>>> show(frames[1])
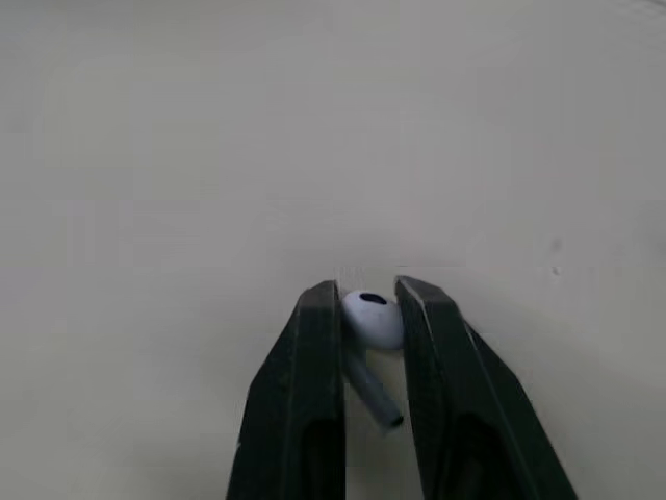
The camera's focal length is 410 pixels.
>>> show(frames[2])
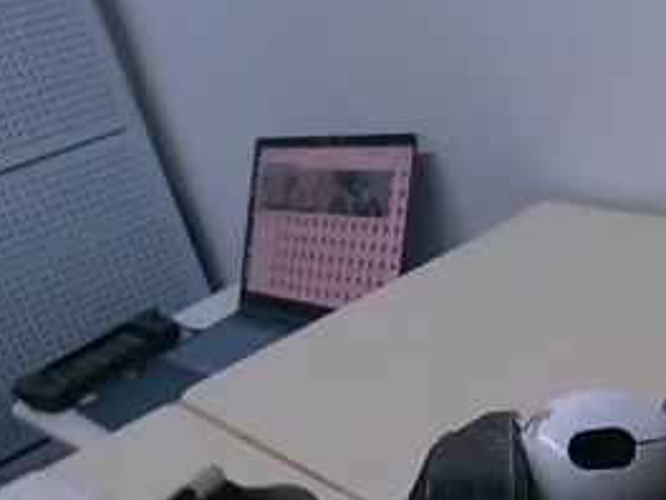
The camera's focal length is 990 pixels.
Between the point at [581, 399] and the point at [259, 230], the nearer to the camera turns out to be the point at [581, 399].
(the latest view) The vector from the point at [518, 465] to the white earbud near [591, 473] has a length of 13 mm.
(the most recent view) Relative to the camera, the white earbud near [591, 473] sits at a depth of 91 mm.
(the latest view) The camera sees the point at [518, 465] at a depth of 82 mm.
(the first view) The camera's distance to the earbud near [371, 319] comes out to 87 mm.
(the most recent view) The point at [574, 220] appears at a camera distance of 825 mm.
